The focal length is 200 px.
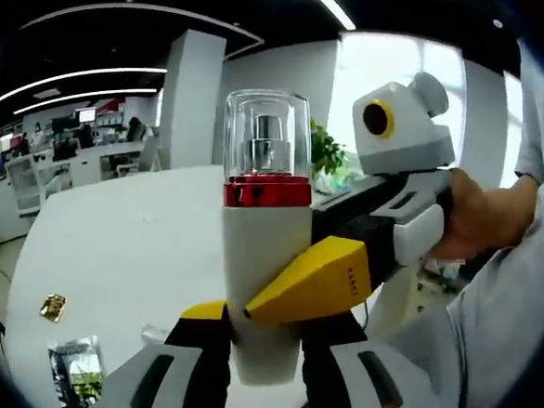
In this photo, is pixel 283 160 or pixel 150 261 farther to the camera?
pixel 150 261

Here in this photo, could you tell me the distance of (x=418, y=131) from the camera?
0.090 meters

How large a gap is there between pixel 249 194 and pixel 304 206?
2.2 centimetres

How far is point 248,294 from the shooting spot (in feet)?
0.249

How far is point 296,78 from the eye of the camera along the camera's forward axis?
2.425 metres

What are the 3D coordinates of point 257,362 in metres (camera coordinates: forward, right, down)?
(0.075, -0.007, 0.080)

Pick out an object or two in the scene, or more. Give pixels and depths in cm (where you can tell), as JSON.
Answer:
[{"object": "white table", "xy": [123, 246], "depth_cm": 37.0}, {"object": "small gold packet", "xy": [54, 308]}, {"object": "green-printed sachet", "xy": [74, 372]}]

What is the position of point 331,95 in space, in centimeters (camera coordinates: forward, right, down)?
(219.2, 78.2, -140.7)

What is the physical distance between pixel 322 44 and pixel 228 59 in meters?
2.032

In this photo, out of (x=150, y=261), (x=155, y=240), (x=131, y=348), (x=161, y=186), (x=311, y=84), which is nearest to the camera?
(x=131, y=348)

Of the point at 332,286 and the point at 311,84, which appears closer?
the point at 332,286

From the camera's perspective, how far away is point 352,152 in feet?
7.185

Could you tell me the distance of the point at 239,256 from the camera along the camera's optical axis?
2.98 inches

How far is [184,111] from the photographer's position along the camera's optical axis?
2393mm

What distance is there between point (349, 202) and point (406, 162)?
0.049 meters

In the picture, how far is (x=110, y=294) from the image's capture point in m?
0.240

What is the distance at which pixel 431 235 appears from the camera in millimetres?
67

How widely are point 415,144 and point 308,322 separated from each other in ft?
0.385
